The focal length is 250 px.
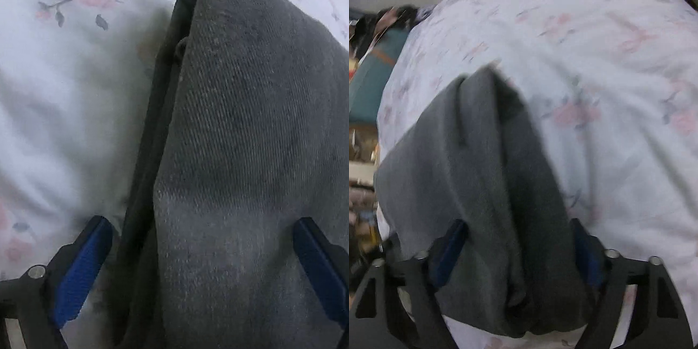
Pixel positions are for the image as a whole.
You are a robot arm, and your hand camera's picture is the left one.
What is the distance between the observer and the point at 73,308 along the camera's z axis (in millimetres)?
72

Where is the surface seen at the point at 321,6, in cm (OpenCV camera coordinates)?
(17.2, -20.0, 21.6)

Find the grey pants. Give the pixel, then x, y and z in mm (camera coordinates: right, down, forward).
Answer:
(266,141), at (35, -12, 92)

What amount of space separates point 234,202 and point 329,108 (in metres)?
0.069

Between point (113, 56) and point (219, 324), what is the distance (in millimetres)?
133

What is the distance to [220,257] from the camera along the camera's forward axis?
0.089 metres

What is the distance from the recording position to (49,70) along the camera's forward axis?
10.3cm

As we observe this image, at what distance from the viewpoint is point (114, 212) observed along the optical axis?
0.367 ft

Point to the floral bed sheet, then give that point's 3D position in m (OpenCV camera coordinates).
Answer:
(6, 84), at (-0.079, -0.039, 0.092)

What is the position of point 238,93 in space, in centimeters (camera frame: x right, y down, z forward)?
(2.3, -2.9, 8.6)

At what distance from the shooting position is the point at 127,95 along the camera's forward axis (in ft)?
0.390

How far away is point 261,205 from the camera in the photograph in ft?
0.318

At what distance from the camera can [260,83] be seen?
0.088 meters

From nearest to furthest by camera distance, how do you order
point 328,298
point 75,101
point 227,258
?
point 328,298 < point 227,258 < point 75,101

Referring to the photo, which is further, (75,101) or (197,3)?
(75,101)

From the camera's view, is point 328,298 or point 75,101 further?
point 75,101

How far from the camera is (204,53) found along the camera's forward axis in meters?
0.082

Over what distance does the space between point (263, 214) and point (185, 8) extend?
10.2cm

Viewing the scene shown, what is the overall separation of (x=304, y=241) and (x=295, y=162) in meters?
0.034
